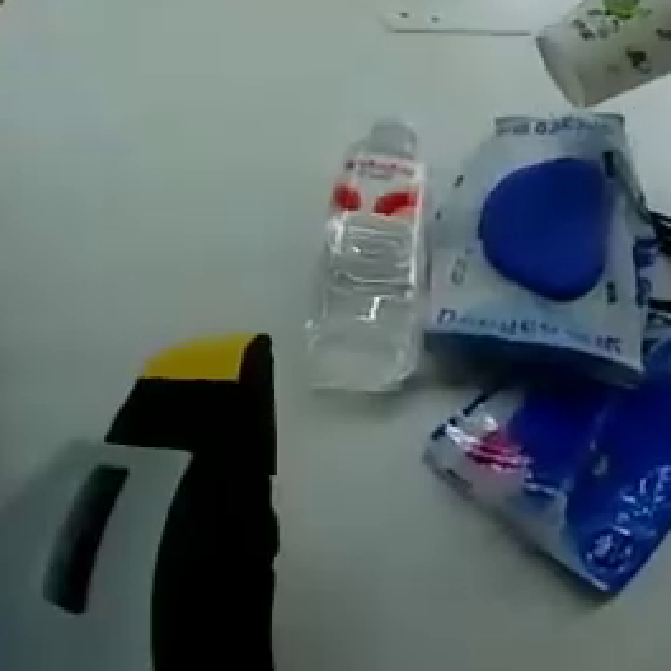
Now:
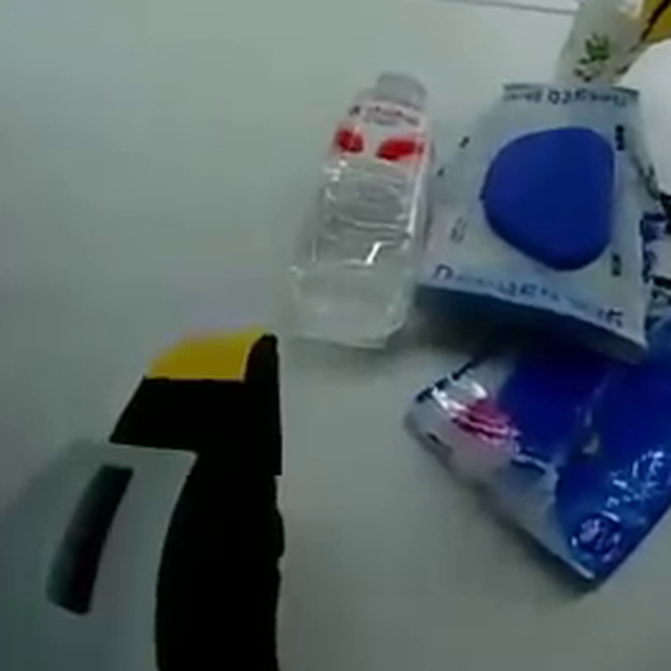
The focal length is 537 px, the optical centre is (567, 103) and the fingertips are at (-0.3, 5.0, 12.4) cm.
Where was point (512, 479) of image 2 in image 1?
[524, 504]
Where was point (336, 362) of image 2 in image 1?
[354, 406]
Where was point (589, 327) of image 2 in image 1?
[588, 357]
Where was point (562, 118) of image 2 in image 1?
[551, 149]
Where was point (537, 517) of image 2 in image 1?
[552, 537]
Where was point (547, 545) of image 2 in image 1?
[564, 562]
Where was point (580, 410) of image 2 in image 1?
[585, 436]
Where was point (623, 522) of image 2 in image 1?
[634, 535]
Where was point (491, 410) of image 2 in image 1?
[503, 441]
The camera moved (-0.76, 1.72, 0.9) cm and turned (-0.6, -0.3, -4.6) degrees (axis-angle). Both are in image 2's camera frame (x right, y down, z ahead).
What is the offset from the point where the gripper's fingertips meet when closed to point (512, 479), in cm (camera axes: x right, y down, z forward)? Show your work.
Same point in image 1: (524, 504)
Lens distortion: too large to triangulate
Estimated depth ≈ 15.2 cm
Right of the camera ≈ -1.9 cm
Down from the camera ≈ 13.0 cm
From the fingertips = (right, down, depth) - fingertips = (-1.9, 13.0, 15.2) - (-0.3, 5.0, 12.4) = (-1.6, 8.0, 2.8) cm
Would closing now pinch that exact spot? no
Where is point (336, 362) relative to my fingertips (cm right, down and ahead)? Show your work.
Same point in image 1: (354, 406)
Lens distortion: too large to triangulate
Estimated depth ≈ 19.1 cm
Right of the camera ≈ -9.7 cm
Down from the camera ≈ 10.9 cm
From the fingertips = (right, down, depth) - fingertips = (-9.7, 10.9, 19.1) - (-0.3, 5.0, 12.4) = (-9.4, 5.9, 6.7) cm
Would closing now pinch that exact spot? no
